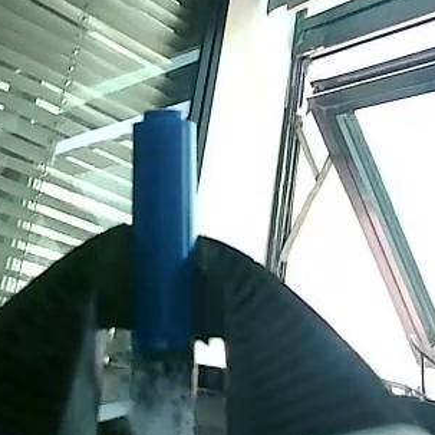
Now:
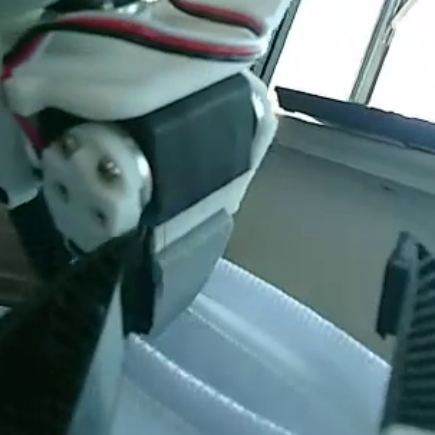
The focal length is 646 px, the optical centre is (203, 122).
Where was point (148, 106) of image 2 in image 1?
out of view
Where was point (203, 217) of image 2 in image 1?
out of view
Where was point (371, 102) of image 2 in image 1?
hidden
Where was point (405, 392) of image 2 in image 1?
on the gripper
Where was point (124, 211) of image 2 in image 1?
out of view
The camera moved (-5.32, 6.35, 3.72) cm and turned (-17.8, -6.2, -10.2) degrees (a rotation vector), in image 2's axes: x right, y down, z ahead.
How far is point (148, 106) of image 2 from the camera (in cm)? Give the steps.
Match in image 1: out of view, so can't triangulate
Depth: about 14.2 cm
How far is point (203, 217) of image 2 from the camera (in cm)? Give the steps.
Match in image 1: out of view, so can't triangulate
Depth: about 16.7 cm
